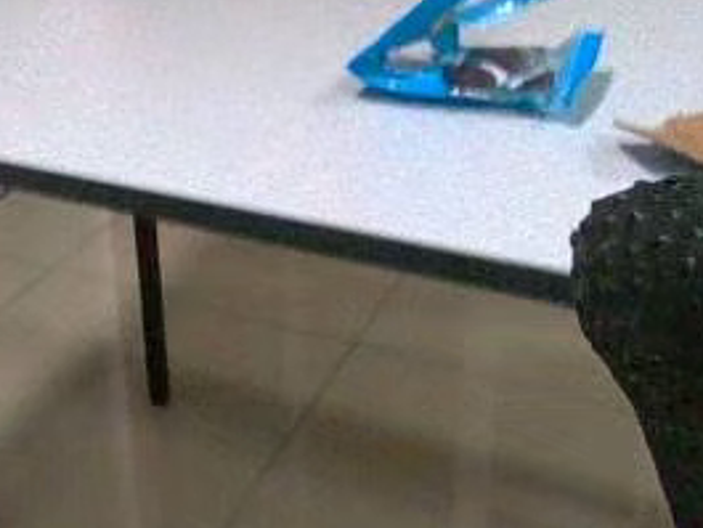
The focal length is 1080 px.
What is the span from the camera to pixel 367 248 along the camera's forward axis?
46.7 centimetres

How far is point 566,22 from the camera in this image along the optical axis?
2.211 ft

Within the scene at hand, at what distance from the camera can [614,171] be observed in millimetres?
493

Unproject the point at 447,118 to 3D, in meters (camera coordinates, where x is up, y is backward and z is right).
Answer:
(0.074, -0.556, 0.047)

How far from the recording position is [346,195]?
1.608 feet

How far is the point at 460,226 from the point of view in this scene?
45.9cm

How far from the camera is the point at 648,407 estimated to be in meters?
0.102

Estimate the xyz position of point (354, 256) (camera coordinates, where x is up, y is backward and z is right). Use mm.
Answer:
(4, -473, 0)

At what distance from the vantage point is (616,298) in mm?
102

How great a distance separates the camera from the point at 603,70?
60.1cm

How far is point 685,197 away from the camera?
0.098m
